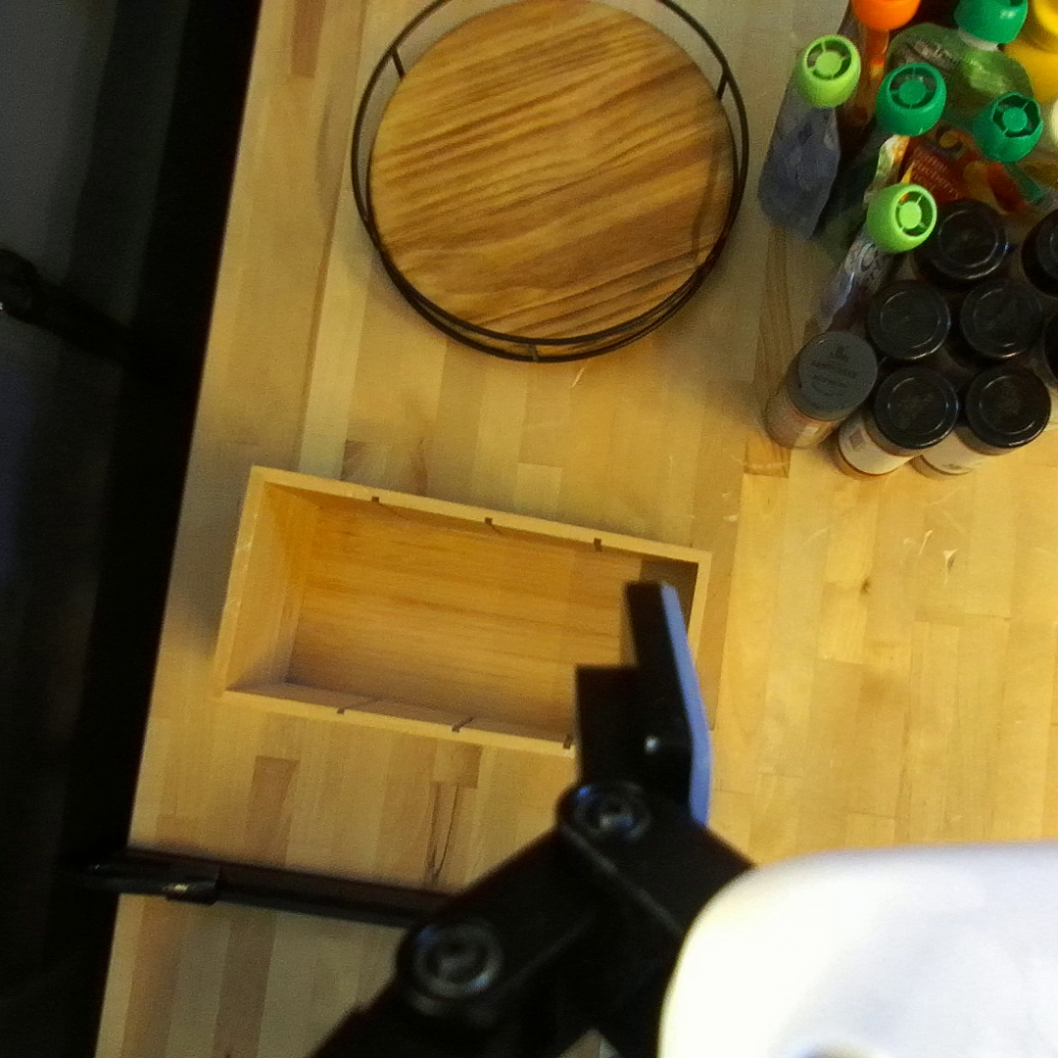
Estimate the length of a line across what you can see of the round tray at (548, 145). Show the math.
Physical span ≈ 24.7 cm
Opposite edges: (352, 180), (745, 180)
Span in pixels = 745 - 352 = 393 px
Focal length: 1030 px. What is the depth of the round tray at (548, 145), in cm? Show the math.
Distance from the camera = focal length · physical span / span in pixels = 1030 · 24.7 / 393 = 64.7 cm
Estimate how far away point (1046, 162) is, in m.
0.517
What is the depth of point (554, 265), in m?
0.636
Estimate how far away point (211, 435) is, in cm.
66.8
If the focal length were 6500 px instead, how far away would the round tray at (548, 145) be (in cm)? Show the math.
Distance from the camera = focal length · physical span / span in pixels = 6500 · 24.7 / 393 = 408.5 cm
